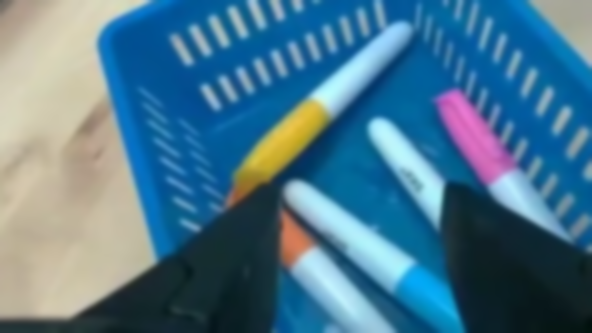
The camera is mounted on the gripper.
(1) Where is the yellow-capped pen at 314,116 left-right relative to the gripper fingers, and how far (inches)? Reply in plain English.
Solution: Should be 0.4 inches left.
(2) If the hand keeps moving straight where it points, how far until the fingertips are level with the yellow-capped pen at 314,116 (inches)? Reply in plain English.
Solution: Looks like 3.1 inches.
